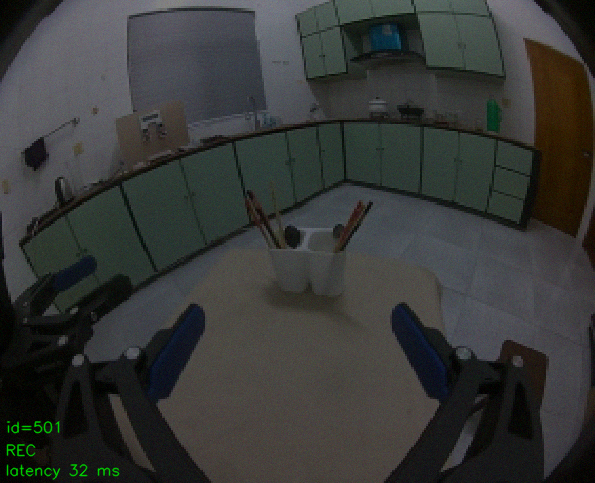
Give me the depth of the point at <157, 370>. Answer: 2.4 in.
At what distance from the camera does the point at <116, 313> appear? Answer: 45.1 in.
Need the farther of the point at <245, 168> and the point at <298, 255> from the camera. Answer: The point at <245, 168>.
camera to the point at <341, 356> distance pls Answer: 13.5 in.
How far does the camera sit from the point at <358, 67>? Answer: 80.0 in.
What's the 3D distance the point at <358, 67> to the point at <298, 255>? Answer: 108.2 in.
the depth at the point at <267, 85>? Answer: 82.3 in.
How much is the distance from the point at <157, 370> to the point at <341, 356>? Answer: 13.3 in.
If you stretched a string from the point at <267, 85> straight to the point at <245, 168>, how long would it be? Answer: 49.2 in.
